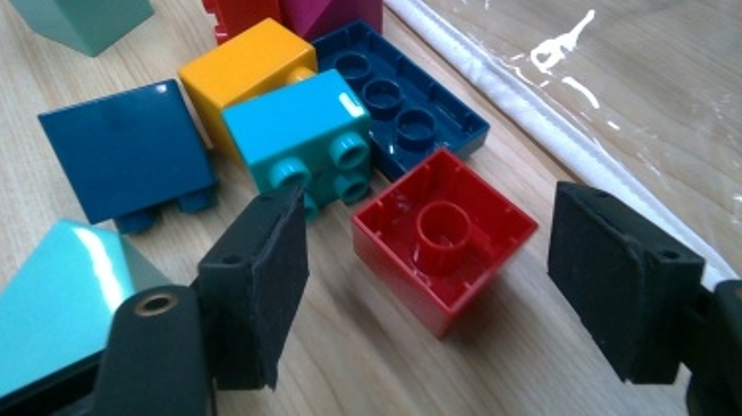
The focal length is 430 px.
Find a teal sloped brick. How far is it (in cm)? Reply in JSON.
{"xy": [56, 290], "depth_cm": 7.8}
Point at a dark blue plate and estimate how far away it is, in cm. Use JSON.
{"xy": [401, 101], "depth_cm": 13.4}
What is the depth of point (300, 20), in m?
0.150
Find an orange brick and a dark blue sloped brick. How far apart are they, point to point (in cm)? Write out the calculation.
Orange brick: at (243, 68), depth: about 11.3 cm
Dark blue sloped brick: at (125, 146), depth: about 10.7 cm
Gap across the image: about 3.5 cm
Depth gap = 11.3 - 10.7 = 0.6 cm
Distance = sqrt(gap across the image^2 + depth gap^2) = sqrt(3.5^2 + 0.6^2) = 3.6 cm
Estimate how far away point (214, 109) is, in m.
0.110
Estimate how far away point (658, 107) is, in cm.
15.4
